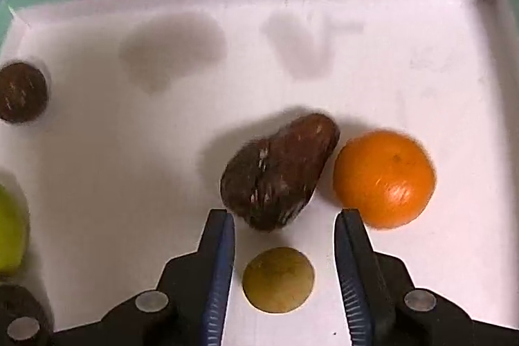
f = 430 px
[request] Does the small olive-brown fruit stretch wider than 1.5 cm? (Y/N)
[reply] Y
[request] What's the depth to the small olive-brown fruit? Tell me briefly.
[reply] It's about 14.4 cm away.
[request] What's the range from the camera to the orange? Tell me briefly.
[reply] The depth is 14.3 cm.
